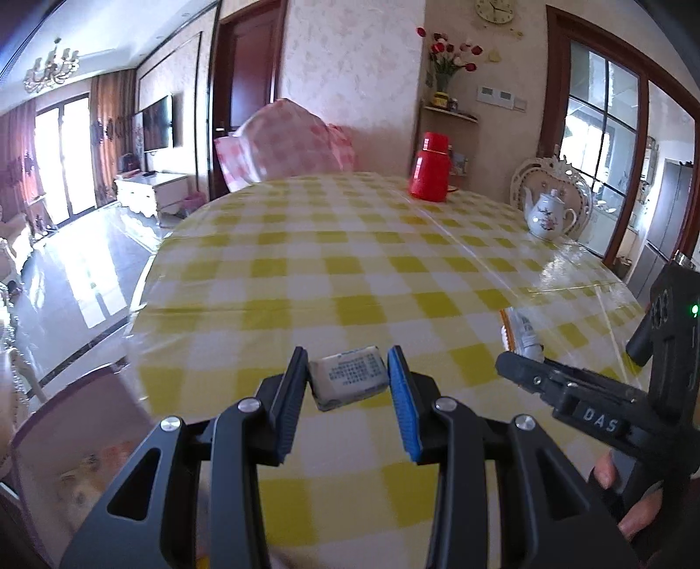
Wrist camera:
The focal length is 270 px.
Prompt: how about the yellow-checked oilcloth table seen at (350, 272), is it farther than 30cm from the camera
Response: yes

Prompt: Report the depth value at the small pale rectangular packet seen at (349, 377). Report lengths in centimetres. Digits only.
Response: 11

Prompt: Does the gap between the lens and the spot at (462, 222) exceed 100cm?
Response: no

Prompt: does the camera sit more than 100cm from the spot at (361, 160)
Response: yes

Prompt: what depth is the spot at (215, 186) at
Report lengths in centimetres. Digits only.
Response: 241

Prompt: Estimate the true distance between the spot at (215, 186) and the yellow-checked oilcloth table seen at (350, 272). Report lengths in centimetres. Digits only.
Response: 264

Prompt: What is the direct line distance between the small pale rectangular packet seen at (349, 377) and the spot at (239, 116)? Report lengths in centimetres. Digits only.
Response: 260

